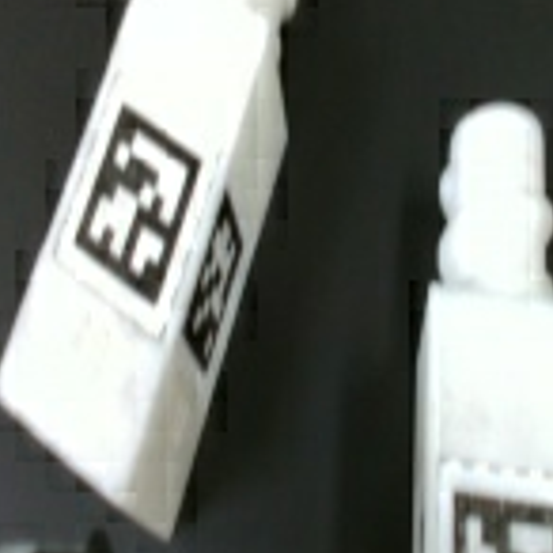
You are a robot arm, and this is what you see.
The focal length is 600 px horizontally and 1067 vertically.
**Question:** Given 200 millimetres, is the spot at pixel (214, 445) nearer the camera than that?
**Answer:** Yes.

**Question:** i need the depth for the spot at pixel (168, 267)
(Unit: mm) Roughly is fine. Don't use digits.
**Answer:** One hundred twenty-two millimetres.

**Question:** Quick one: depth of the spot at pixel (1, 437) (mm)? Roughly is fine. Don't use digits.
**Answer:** One hundred fifty-one millimetres.

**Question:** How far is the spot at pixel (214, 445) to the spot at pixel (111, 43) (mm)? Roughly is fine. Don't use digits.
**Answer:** Seventy millimetres.

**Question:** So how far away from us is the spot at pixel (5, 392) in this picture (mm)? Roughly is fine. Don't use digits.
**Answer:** One hundred twenty millimetres.

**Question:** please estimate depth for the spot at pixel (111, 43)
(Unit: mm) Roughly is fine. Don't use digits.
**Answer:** One hundred sixty-eight millimetres.

